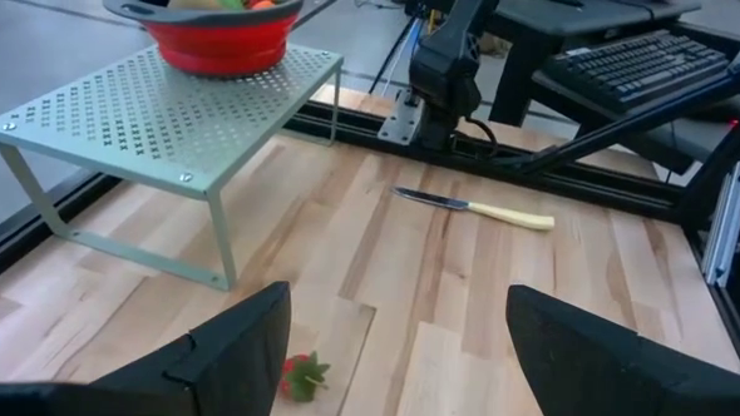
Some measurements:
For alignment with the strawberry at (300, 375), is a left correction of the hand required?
yep

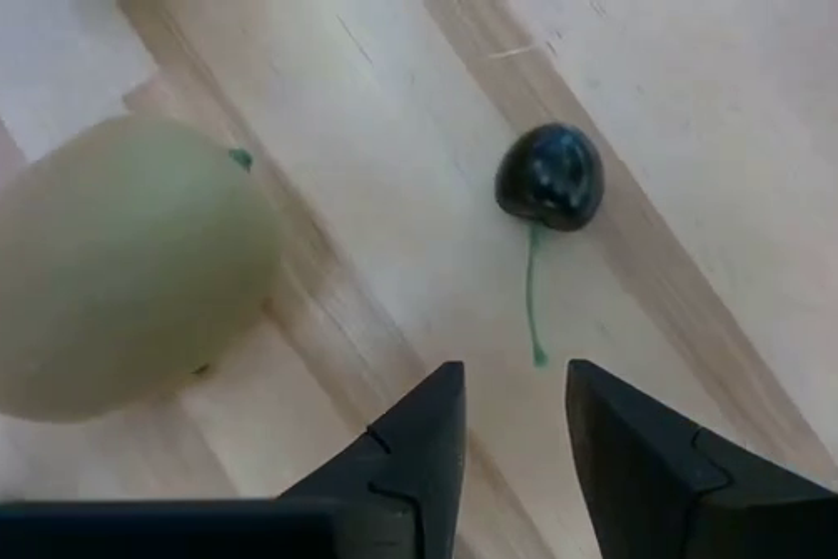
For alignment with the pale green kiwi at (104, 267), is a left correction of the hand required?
yep

